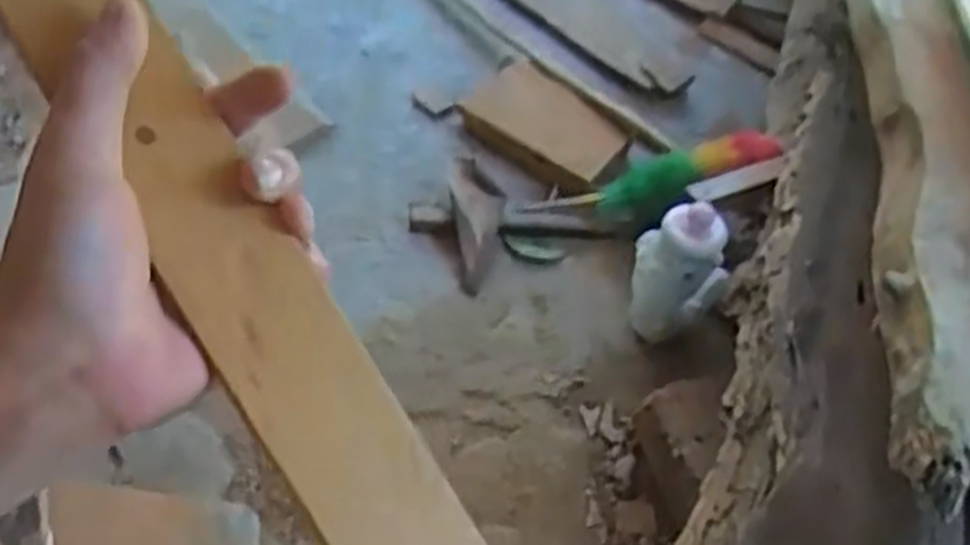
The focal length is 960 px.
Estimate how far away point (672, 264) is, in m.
1.216
